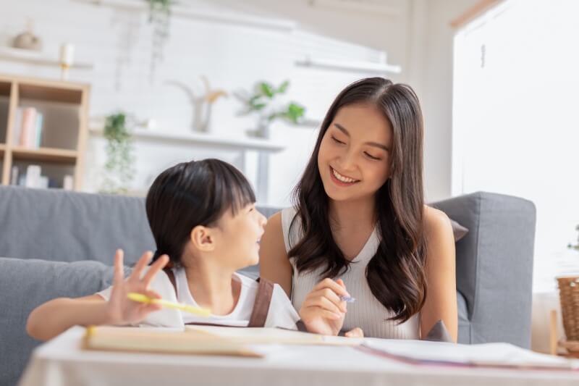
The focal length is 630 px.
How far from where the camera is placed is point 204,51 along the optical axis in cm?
466

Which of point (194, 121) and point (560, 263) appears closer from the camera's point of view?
point (560, 263)

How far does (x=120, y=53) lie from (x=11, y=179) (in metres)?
1.22

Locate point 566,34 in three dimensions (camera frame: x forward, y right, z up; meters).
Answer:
(3.38, 1.48, 0.84)

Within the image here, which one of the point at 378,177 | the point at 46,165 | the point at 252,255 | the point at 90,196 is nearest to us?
the point at 252,255

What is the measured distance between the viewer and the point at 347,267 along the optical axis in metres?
1.48

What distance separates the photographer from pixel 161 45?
460 cm

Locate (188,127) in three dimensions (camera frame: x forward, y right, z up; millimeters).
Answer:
(4590, -730, 476)

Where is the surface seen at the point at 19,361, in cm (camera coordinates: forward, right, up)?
(132, -56, -35)

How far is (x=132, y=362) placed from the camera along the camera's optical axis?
0.47 meters

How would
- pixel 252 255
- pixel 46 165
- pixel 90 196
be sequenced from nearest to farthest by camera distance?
pixel 252 255 → pixel 90 196 → pixel 46 165

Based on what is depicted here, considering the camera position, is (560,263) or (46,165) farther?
(46,165)

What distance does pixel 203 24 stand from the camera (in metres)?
4.68

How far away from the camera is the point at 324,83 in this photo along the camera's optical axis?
192 inches

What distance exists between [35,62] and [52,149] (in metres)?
0.83

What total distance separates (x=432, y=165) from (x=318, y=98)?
1.00 meters

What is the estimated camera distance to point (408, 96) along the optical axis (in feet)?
4.89

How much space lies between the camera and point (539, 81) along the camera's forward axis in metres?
3.57

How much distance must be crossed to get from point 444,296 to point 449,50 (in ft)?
11.5

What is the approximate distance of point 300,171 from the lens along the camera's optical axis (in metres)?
4.66

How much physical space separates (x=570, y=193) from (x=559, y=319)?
2.10ft

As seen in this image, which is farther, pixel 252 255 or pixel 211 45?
pixel 211 45

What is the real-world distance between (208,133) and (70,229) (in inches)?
101
